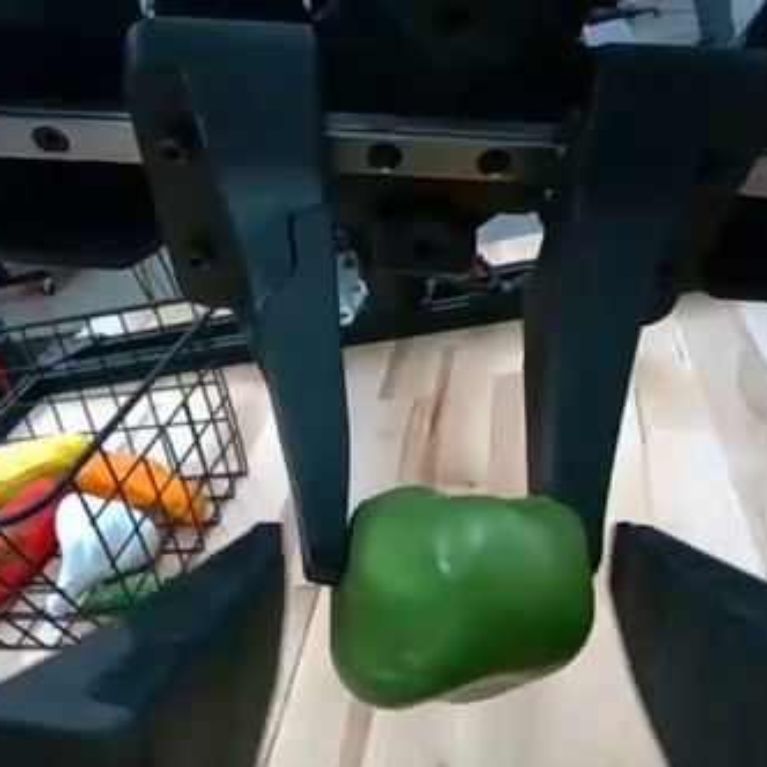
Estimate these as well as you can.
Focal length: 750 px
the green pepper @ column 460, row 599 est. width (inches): 1.3
